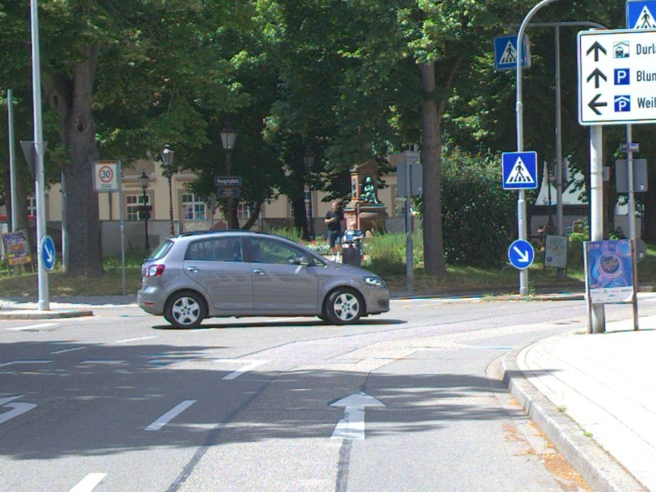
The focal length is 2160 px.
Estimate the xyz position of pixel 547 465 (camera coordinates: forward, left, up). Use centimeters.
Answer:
(1358, -139, -138)

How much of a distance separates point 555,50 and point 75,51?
16.8 m

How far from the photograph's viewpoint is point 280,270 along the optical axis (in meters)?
35.1

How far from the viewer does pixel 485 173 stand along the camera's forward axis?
198 ft

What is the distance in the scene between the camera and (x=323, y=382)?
21.7 meters

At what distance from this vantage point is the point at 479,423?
55.4ft

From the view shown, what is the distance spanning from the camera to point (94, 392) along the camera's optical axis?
2036 centimetres

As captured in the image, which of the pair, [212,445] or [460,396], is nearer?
[212,445]

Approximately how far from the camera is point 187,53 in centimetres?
5273

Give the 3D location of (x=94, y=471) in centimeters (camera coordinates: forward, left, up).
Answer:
(1338, 145, -139)

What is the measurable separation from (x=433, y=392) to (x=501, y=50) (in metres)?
33.5

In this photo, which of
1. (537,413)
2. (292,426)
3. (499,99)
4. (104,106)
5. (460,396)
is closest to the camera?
(292,426)

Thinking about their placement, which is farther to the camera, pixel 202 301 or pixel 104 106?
pixel 104 106

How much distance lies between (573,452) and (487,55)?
130ft

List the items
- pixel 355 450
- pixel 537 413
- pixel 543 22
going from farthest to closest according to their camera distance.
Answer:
pixel 543 22 > pixel 537 413 > pixel 355 450

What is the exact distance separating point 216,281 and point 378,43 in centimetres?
1971

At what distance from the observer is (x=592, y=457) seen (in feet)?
43.7

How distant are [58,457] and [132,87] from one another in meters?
41.2

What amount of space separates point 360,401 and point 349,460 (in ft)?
15.9

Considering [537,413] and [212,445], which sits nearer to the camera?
[212,445]

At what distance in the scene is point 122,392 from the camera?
20.5 meters

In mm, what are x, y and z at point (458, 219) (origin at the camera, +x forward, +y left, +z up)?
(54065, -3268, 645)

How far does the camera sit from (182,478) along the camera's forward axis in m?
12.9
